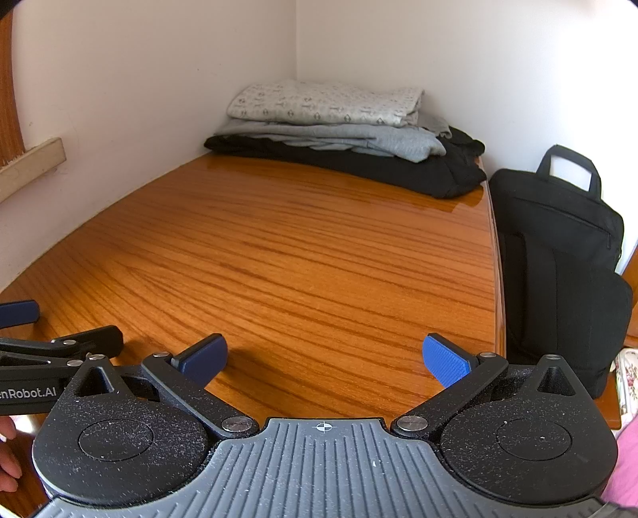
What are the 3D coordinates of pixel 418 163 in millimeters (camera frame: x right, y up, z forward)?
(98, 115, 302)

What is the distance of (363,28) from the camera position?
462mm

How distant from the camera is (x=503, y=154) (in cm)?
50.9

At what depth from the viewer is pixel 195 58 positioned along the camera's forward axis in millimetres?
328

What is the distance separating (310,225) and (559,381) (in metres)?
0.200

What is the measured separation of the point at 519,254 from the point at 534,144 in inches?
10.97

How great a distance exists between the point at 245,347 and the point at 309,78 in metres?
0.633

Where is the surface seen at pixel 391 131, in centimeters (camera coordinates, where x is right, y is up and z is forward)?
(7.2, 15.9, 31.7)

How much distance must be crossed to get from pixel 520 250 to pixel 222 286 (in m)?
0.418

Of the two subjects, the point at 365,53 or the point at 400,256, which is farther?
the point at 365,53

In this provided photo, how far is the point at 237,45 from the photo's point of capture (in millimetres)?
392

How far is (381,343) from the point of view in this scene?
147mm

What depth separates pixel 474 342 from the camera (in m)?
0.146

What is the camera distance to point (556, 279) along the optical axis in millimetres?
345

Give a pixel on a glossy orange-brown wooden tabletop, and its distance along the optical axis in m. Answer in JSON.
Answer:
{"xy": [302, 247], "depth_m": 0.211}

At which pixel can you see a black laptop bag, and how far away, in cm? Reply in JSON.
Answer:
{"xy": [558, 255], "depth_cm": 39.5}

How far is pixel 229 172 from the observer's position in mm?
338

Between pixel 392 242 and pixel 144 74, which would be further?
pixel 144 74

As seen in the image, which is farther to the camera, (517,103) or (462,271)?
(517,103)
